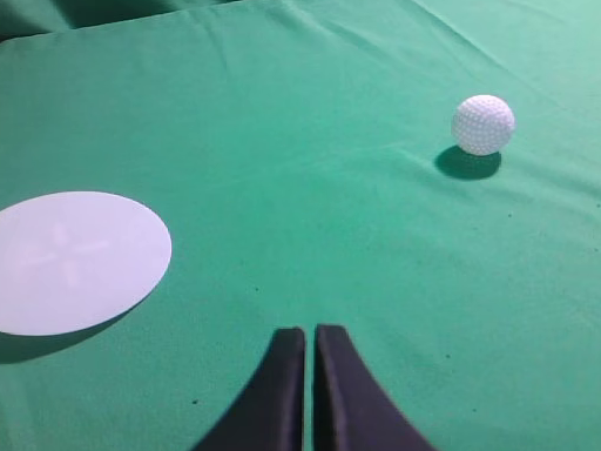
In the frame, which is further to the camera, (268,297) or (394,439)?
(268,297)

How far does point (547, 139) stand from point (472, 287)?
0.161 m

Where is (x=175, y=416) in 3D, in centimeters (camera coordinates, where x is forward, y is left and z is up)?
(25.7, 5.5, -8.4)

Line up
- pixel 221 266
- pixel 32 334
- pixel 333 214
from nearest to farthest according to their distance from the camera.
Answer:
pixel 32 334
pixel 221 266
pixel 333 214

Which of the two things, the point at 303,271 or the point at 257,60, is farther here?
the point at 257,60

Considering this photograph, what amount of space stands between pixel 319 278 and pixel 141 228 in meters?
0.117

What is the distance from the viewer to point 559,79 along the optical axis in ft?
1.545

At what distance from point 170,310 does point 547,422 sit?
0.186m

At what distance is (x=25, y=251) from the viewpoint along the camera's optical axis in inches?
13.26

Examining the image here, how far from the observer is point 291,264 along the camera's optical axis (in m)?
0.326

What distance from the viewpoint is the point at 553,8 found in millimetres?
588

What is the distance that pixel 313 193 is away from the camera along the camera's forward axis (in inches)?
14.82

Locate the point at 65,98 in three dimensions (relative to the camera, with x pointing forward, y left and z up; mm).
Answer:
(509, 207, 112)

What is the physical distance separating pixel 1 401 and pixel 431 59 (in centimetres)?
42.5

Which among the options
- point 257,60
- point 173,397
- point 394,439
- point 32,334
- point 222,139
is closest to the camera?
point 394,439

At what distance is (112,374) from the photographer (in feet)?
0.908

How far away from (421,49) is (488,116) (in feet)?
0.639

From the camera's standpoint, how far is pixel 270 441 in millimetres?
77

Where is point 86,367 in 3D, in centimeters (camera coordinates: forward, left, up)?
(28.1, 10.3, -6.8)

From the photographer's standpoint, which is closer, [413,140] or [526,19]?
[413,140]

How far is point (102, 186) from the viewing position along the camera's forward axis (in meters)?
0.401

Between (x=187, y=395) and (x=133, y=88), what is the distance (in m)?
0.336

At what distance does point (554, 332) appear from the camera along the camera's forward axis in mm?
278
